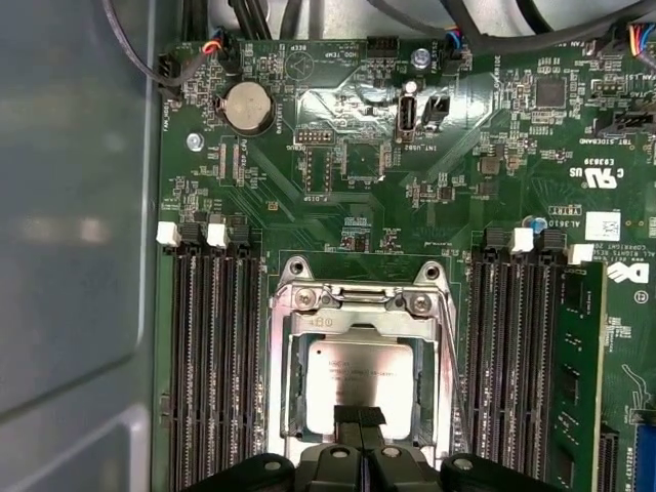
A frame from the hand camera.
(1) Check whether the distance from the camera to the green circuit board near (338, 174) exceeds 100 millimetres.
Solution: Yes
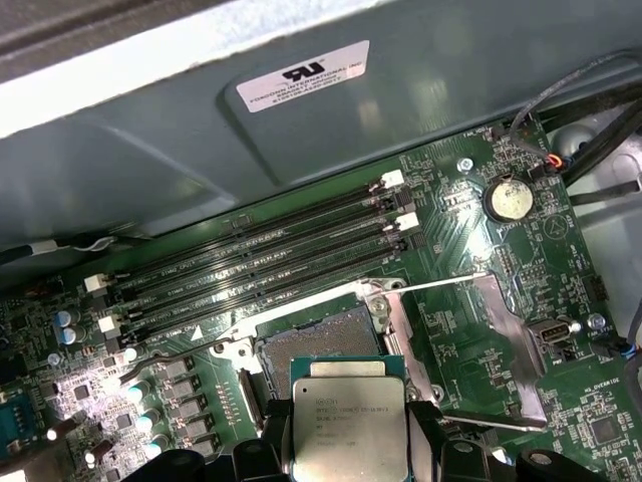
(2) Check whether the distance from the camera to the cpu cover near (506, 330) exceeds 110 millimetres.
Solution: Yes
